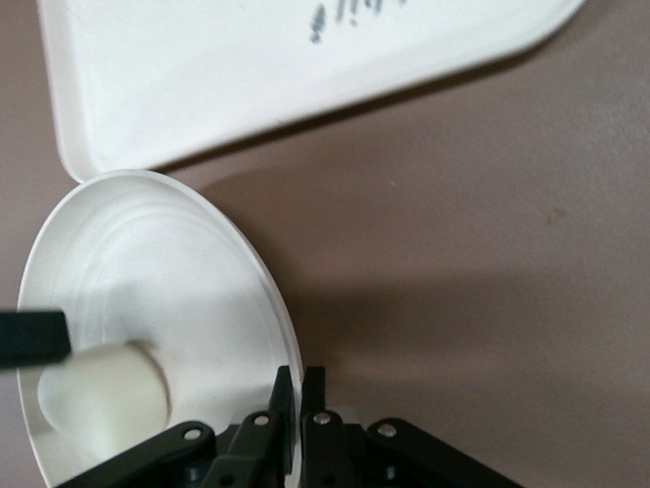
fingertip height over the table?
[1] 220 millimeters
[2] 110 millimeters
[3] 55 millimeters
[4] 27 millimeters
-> [4]
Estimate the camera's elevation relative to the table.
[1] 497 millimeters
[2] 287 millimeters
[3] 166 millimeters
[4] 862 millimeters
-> [3]
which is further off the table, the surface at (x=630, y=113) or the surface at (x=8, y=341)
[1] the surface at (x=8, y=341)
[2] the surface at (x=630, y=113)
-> [1]
